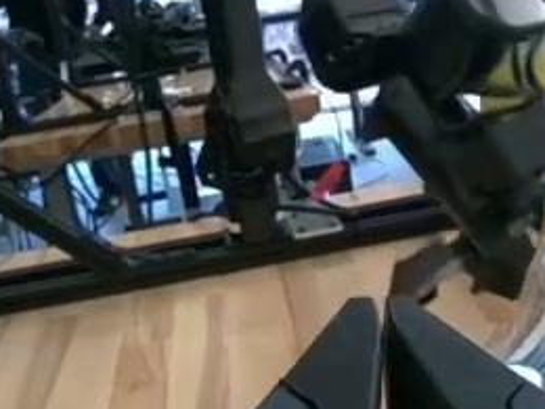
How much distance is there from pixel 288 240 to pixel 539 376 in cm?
40.2

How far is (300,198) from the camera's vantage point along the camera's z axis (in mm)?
715

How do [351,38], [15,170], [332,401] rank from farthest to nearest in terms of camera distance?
[15,170] → [351,38] → [332,401]

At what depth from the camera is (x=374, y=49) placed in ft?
1.429

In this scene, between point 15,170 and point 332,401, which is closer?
point 332,401

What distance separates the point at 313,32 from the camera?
463mm

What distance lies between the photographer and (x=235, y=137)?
629 mm

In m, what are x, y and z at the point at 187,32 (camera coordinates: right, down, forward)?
(-0.206, -0.424, 1.714)

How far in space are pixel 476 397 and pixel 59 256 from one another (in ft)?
2.316

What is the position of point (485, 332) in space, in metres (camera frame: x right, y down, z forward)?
(0.151, 0.091, 0.472)

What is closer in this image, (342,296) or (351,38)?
(351,38)

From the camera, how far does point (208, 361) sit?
50.6 centimetres

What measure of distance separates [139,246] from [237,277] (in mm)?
128

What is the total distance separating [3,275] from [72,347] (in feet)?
0.590

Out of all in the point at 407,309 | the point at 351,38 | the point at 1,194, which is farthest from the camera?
the point at 1,194

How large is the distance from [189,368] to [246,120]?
0.763 ft

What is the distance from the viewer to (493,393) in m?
0.070

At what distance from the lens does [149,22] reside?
5.548 ft

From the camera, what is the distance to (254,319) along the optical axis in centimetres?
55.8

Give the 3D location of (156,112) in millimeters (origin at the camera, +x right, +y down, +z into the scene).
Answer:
(-267, -215, 1624)

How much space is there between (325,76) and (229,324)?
21.8 centimetres

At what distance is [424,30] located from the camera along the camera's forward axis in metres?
0.402

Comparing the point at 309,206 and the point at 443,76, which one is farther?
the point at 309,206
